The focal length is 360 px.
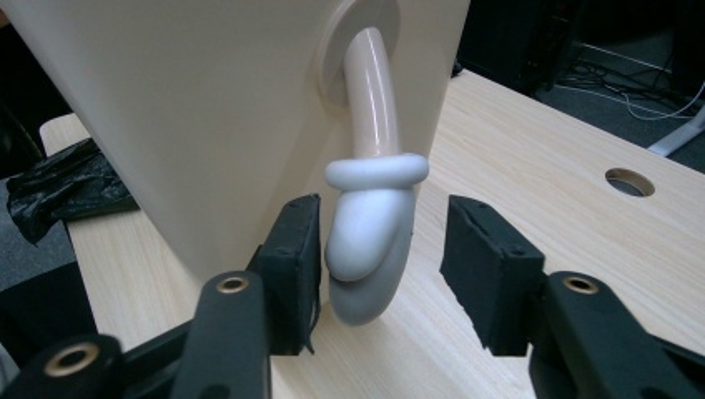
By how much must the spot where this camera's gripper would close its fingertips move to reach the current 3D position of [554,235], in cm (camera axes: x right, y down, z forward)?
(18.9, 2.9, 23.9)

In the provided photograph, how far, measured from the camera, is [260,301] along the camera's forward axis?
0.206ft

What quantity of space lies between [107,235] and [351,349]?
25.5 cm

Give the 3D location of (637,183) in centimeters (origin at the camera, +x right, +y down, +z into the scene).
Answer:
(32.8, -1.7, 41.1)

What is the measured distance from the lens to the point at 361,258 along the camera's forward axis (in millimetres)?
76

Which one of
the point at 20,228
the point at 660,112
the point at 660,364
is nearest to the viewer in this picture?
the point at 660,364

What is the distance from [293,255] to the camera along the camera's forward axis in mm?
72

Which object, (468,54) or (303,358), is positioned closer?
(303,358)

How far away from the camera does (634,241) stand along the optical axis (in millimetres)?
346

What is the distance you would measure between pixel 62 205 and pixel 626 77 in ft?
8.208

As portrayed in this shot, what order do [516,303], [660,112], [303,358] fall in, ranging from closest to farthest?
1. [516,303]
2. [303,358]
3. [660,112]

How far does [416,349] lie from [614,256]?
0.213 metres

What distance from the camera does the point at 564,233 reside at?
35.3 centimetres

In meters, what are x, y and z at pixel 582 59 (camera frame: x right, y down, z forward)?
(1.342, -0.813, 2.081)

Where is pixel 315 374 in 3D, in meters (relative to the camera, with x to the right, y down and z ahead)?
(-0.026, 0.125, 0.256)

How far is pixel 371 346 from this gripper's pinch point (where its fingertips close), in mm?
190

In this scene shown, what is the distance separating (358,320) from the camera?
84 mm

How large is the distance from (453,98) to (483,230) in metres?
0.500

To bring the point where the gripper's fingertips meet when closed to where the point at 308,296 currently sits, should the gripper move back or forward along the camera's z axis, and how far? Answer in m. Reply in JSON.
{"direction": "back", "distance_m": 0.035}

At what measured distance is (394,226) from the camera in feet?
0.257

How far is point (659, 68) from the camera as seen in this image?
6.098 feet

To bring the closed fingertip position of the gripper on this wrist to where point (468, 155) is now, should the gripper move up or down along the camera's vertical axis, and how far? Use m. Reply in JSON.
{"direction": "up", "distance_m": 0.060}

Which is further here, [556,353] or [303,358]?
[303,358]

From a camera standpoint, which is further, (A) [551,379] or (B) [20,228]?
(B) [20,228]

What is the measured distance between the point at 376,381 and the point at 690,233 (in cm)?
34.7

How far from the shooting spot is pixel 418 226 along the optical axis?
35.7 centimetres

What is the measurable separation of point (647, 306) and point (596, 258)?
0.172ft
